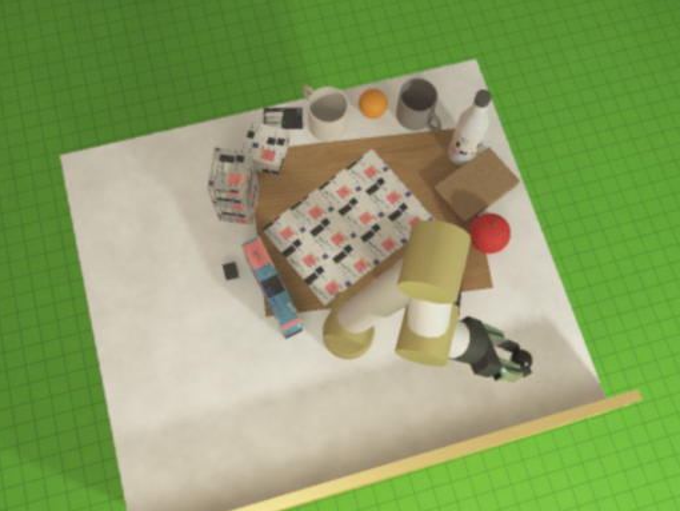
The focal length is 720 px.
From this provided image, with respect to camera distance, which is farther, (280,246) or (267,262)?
(280,246)

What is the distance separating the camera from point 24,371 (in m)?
2.112

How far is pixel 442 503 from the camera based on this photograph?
2.010 meters

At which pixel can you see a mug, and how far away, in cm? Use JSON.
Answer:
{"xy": [418, 100], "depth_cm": 160.8}

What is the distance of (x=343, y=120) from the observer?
151.7cm

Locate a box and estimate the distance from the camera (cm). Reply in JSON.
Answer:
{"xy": [267, 147], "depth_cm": 151.7}

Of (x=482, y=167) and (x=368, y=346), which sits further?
(x=482, y=167)

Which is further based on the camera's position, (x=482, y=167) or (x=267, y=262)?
(x=482, y=167)

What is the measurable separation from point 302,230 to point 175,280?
27.6cm

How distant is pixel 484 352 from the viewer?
3.667ft

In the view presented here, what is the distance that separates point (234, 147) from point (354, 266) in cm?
37.0

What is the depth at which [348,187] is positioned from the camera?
60.72 inches

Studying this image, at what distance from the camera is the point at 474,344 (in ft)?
3.580

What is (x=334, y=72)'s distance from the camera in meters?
2.451

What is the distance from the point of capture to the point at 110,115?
93.84 inches

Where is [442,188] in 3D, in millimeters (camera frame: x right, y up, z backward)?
(214, 140, -1517)

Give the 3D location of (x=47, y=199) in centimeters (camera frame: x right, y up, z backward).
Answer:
(-91.0, 17.4, -228.5)

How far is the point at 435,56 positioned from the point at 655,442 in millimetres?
1416

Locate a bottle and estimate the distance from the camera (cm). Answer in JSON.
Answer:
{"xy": [470, 130], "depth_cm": 142.7}

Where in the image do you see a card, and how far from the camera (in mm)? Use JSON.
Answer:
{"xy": [283, 118], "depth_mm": 1593}

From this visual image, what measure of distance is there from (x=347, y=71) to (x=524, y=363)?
148.1cm
